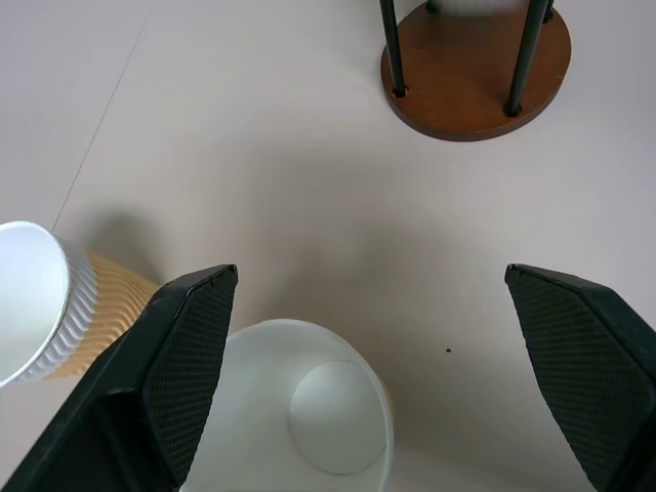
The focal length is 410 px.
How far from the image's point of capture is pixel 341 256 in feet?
0.734

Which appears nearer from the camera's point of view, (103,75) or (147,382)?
(147,382)

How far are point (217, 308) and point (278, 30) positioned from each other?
25.2cm

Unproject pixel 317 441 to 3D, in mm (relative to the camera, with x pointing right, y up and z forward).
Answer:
(-5, -91, 189)

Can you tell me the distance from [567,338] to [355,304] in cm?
14.1

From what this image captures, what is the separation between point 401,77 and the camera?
0.687 ft

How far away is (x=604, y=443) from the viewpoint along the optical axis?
0.067 m

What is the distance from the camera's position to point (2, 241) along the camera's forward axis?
188 mm

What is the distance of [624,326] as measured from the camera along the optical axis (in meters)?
0.066

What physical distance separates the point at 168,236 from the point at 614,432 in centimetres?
25.0

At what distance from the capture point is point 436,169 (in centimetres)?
22.2

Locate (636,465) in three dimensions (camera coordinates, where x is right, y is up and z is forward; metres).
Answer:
(0.048, -0.034, 0.062)

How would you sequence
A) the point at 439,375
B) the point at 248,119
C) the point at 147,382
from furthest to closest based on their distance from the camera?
1. the point at 248,119
2. the point at 439,375
3. the point at 147,382

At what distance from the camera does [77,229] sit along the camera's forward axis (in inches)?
11.26

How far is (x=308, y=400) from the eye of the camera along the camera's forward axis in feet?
0.642

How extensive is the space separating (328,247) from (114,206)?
6.41 inches

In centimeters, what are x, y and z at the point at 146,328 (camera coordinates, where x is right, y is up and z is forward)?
(-3.0, -1.3, 6.6)

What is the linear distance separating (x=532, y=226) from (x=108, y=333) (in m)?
0.208

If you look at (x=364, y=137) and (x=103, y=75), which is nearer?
(x=364, y=137)

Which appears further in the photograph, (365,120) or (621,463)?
(365,120)

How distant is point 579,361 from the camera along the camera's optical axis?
73 mm

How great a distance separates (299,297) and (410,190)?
0.085 meters

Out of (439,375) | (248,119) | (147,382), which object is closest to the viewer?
(147,382)
